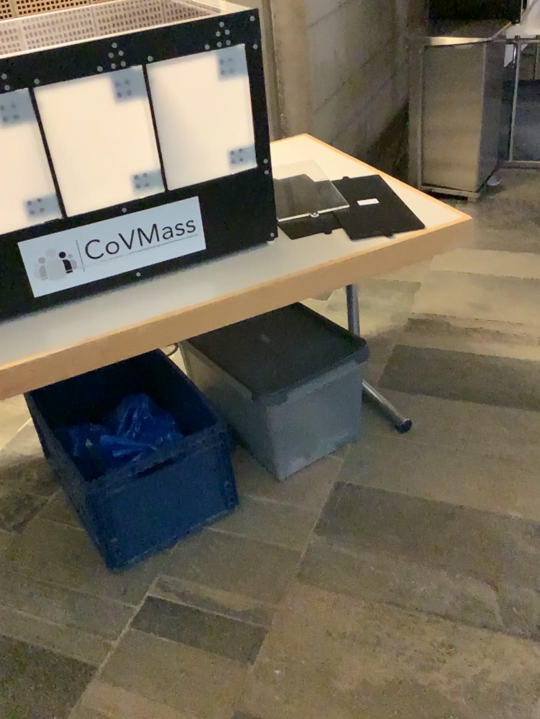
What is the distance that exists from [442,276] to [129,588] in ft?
6.16

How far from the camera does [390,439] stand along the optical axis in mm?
2278

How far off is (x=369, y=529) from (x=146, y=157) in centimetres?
111

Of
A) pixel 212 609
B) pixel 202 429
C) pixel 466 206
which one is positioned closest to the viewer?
pixel 212 609

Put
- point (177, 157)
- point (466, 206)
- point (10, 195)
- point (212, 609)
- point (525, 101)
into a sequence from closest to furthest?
point (10, 195) → point (177, 157) → point (212, 609) → point (466, 206) → point (525, 101)

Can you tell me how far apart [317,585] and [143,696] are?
481 millimetres

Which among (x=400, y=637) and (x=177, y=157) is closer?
(x=177, y=157)

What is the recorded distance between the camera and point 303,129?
11.1ft

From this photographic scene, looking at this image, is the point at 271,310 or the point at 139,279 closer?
the point at 139,279

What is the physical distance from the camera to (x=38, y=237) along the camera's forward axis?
5.01 feet

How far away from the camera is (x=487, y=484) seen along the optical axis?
2.07m

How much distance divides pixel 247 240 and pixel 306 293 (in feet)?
0.65

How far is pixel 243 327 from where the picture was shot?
2.19m

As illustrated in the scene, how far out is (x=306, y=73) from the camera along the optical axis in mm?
3424

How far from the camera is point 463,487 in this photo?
81.6 inches

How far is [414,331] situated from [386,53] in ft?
9.05

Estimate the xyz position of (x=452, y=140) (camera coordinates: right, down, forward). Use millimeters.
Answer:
(899, -1080, 3639)

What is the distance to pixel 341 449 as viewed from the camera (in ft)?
7.39

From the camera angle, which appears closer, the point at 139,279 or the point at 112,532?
the point at 139,279

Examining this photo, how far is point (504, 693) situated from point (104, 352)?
110cm

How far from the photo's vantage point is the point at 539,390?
2.39 metres

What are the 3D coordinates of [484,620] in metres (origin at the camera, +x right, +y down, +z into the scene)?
(0.49, 0.60, 1.71)

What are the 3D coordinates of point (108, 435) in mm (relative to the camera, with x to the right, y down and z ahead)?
(-482, 227, 2205)
